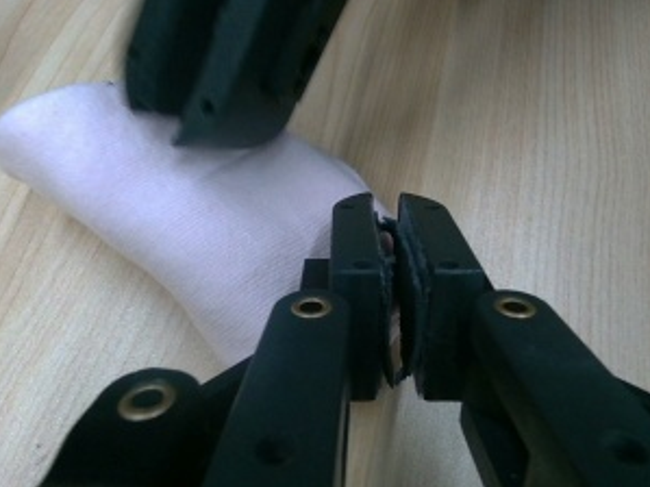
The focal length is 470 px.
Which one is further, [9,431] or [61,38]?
[61,38]

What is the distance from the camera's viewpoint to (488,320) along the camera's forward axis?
0.06 meters

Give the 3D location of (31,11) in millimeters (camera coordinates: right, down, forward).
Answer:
(-103, -81, 170)

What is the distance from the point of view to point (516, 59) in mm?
154

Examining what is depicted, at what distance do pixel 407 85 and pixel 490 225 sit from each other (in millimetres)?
54

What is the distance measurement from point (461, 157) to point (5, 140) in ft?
0.37

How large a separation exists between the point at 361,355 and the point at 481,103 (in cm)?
10.7

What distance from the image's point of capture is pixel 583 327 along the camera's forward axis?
11.3 centimetres

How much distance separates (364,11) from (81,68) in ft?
0.32

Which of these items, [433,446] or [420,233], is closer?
[420,233]

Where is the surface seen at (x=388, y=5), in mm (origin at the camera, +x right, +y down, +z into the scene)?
(23, -85, 167)

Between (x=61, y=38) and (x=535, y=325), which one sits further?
(x=61, y=38)

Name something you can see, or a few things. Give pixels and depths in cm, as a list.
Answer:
- pale pink sock (207, 229): 9.8 cm

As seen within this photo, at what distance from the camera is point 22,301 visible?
0.399 feet

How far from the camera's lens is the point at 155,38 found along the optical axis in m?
0.09

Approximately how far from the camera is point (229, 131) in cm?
9.4

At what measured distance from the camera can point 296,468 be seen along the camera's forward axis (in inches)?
1.64

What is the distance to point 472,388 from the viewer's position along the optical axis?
0.228ft
